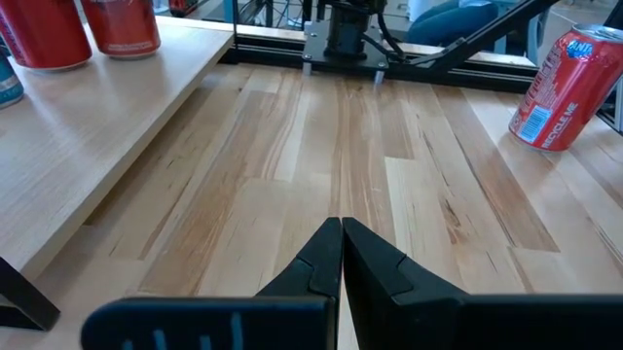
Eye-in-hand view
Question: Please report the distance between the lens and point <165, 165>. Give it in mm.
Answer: 285 millimeters

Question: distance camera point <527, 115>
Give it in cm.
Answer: 35.0 centimeters

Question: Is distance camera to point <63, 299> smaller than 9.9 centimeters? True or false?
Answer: false

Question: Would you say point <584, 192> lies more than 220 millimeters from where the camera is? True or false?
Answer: true

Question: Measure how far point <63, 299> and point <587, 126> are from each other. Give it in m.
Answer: 0.575 meters

